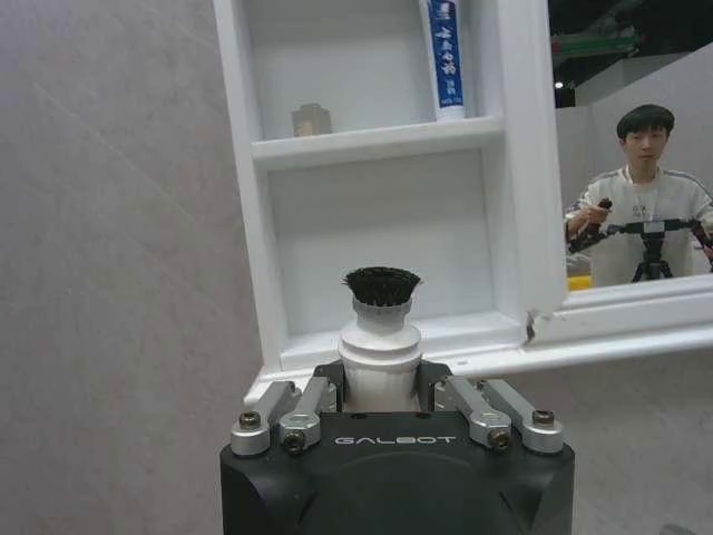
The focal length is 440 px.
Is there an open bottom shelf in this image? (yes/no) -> Yes.
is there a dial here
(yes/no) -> No.
